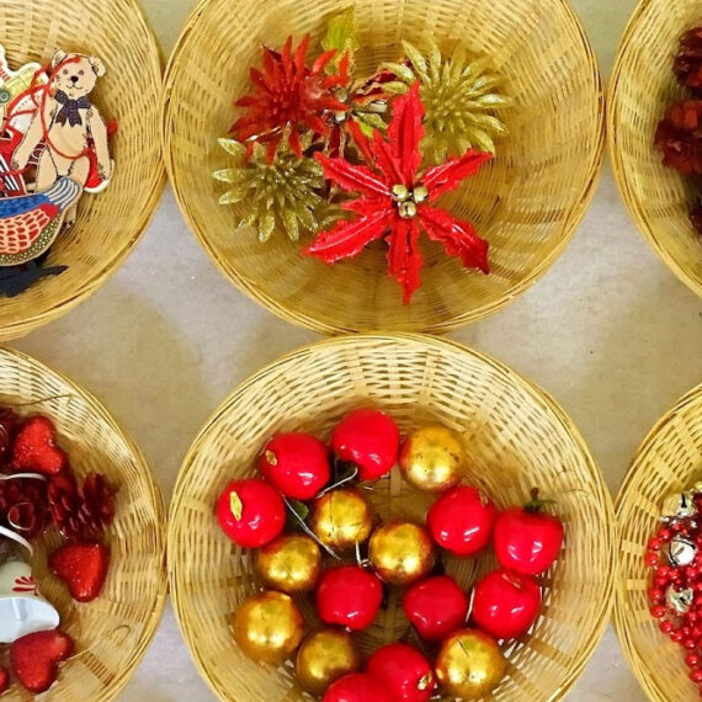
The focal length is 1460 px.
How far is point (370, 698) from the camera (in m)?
0.796
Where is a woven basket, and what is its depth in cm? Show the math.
Pixel: (494, 464)
Endpoints: (173, 525), (611, 552)
Size in the image = √((611 − 173)² + (552 − 525)²) = 439 px
Actual size ≈ 25.0 cm
Distance from the camera = focal length × actual size ÷ size in the image = 1460 × 25.0 ÷ 439 = 83.1 cm
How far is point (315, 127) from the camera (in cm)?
84.5
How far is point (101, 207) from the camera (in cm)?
86.5
